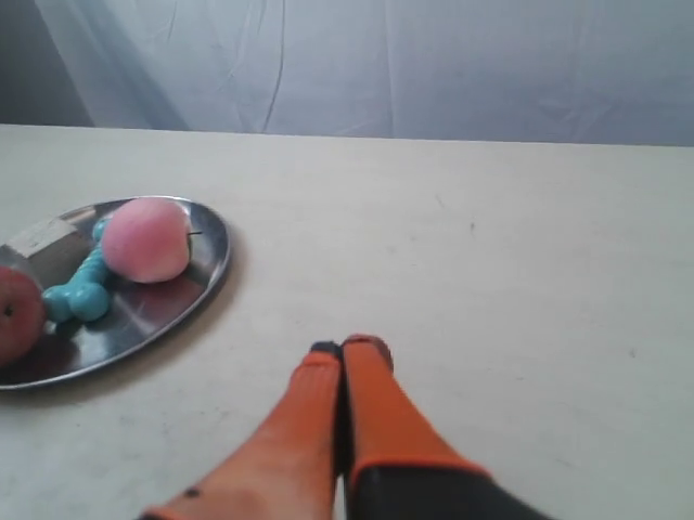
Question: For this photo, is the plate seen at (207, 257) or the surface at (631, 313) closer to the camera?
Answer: the surface at (631, 313)

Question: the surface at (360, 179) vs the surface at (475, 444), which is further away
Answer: the surface at (360, 179)

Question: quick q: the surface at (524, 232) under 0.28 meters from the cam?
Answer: no

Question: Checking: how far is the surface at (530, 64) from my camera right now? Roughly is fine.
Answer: 0.68 meters

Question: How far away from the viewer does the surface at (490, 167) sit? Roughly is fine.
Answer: 0.60 meters

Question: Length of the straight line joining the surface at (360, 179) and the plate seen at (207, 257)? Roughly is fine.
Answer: 0.20 meters

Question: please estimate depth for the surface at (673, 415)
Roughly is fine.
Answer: 0.33 meters

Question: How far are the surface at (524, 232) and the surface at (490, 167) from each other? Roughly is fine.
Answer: 0.13 meters

